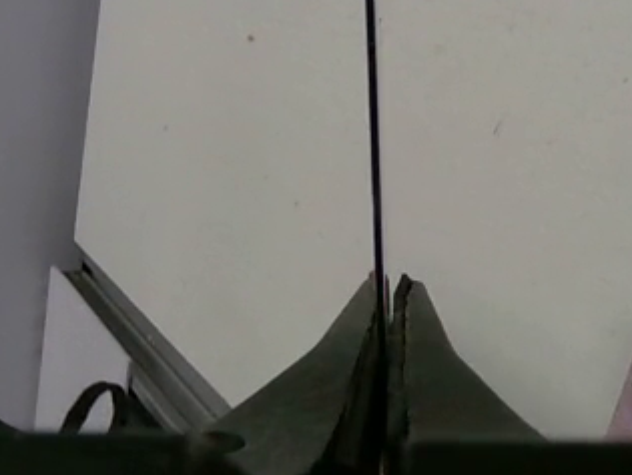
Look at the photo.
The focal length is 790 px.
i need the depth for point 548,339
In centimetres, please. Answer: 27.0
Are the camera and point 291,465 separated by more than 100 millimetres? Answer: No.
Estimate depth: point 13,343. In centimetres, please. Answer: 75.0
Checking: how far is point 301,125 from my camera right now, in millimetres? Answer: 401
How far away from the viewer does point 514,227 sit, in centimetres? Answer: 28.2
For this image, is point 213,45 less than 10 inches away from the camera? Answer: No.
